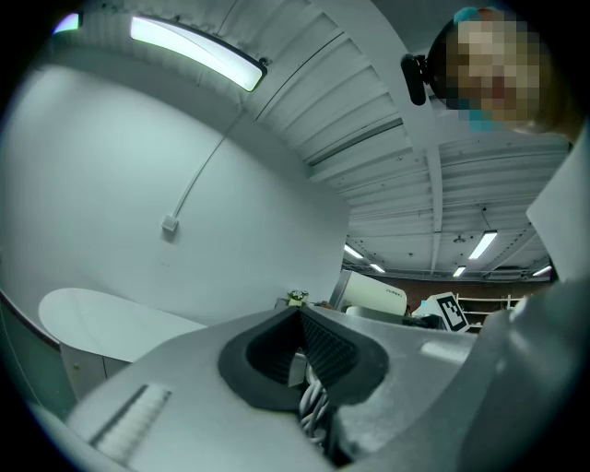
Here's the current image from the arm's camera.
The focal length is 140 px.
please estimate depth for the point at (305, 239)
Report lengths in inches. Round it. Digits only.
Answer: 49
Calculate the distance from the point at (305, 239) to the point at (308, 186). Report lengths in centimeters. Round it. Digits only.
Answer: 51
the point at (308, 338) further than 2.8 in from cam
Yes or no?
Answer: yes
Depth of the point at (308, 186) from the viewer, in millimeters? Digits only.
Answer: 1301
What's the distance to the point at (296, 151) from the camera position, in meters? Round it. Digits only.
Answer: 1.22
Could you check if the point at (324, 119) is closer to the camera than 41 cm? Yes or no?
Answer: no
